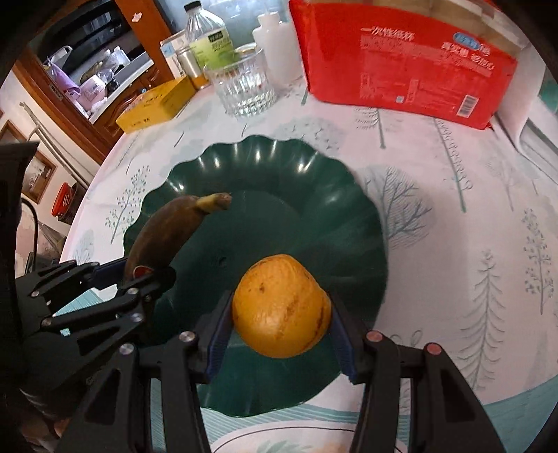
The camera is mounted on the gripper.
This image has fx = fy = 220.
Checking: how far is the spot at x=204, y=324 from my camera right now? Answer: 8 cm
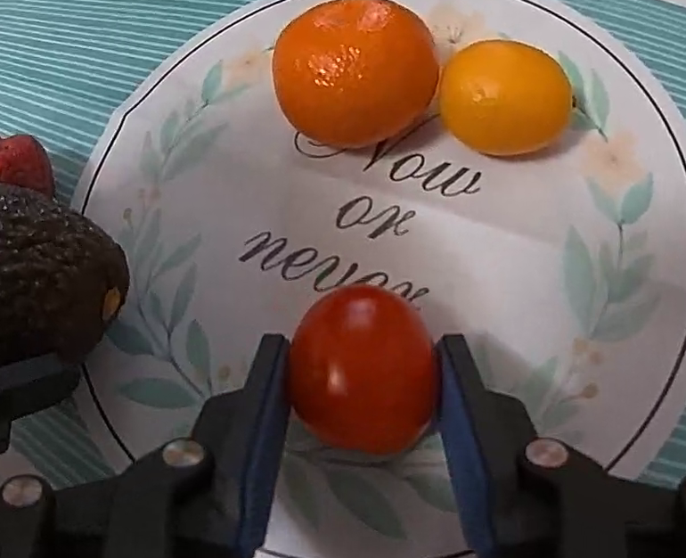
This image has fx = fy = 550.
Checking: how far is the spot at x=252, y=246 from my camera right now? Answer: 15 cm
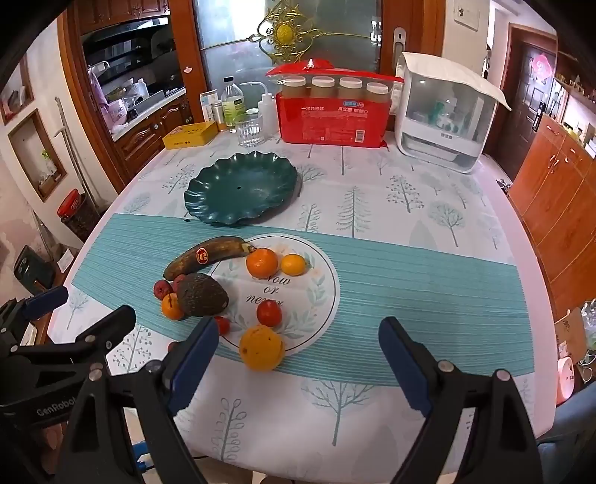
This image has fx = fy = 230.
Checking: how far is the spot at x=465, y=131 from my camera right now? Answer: 40 cm
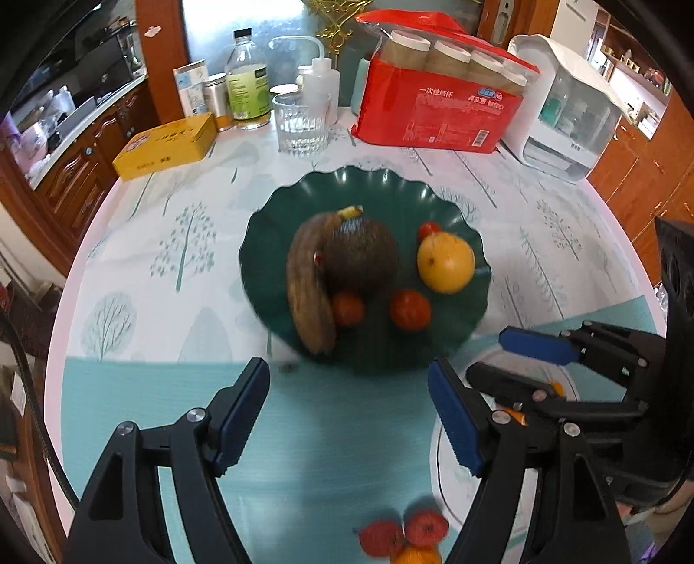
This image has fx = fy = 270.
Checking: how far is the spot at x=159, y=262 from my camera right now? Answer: 25 cm
